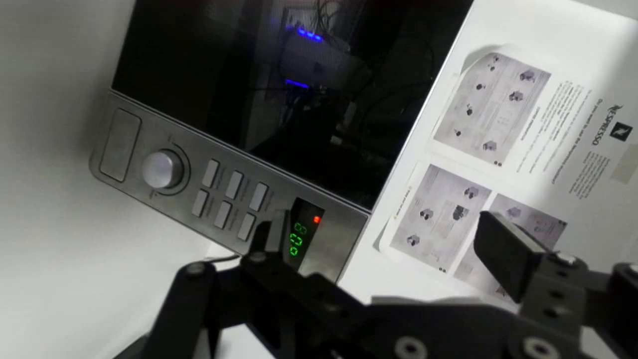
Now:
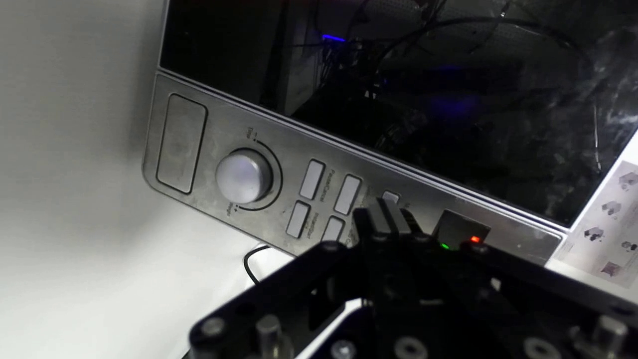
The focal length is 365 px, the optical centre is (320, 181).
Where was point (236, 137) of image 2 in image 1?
[160, 141]
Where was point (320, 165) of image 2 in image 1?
[216, 163]
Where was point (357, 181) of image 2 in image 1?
[240, 175]
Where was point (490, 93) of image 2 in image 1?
[321, 119]
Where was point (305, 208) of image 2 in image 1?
[205, 194]
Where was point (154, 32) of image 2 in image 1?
[110, 63]
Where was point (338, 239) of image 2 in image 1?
[227, 218]
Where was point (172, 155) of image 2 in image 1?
[112, 152]
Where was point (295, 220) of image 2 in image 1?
[197, 203]
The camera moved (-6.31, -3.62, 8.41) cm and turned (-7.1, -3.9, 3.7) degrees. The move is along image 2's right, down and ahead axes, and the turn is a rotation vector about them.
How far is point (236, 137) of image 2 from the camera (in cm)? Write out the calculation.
Match in image 1: (160, 141)
Lens distortion: small
Corrected for the turn = (160, 141) rotated by (7.1, 3.9, -3.7) degrees = (182, 106)
Disparity in x = 182 - 236 = -54 px
Pixels from centre = 182 - 320 = -138 px
Depth = (focal length * move right - pixels from centre * move ahead) / disparity = (365 * (-6.31) - (-138) * 8.41) / (-54) = (-2303.15 - (-1160.58)) / (-54) = -1142.57 / (-54) = 21.2 cm
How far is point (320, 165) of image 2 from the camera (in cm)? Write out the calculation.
Match in image 1: (216, 163)
Lens distortion: small
Corrected for the turn = (216, 163) rotated by (7.1, 3.9, -3.7) degrees = (239, 124)
Disparity in x = 239 - 320 = -81 px
Pixels from centre = 239 - 320 = -81 px
Depth = (focal length * move right - pixels from centre * move ahead) / disparity = (365 * (-6.31) - (-81) * 8.41) / (-81) = (-2303.15 - (-681.21)) / (-81) = -1621.94 / (-81) = 20.0 cm
